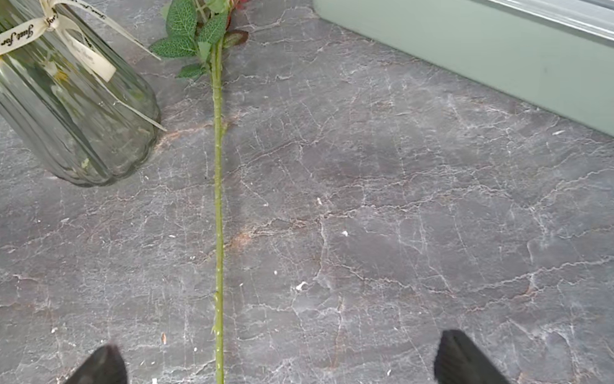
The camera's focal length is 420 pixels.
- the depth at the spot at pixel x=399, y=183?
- approx. 322 millimetres
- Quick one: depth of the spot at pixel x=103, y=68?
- approx. 258 millimetres
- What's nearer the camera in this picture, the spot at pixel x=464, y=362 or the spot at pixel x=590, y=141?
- the spot at pixel x=464, y=362
